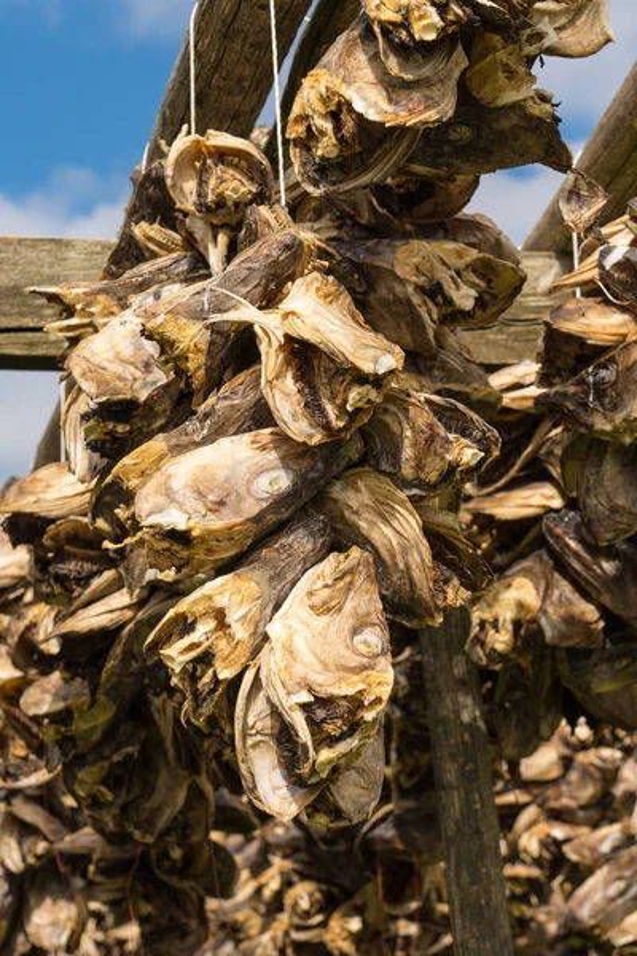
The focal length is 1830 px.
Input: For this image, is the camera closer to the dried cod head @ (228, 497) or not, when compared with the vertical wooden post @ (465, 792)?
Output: yes
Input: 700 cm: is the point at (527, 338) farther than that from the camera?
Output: no
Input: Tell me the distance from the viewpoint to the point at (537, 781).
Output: 409.2 cm
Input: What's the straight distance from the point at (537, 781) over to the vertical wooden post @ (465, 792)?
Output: 134.7 cm
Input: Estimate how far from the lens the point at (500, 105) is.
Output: 201.8 cm
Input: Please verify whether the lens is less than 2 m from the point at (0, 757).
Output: no
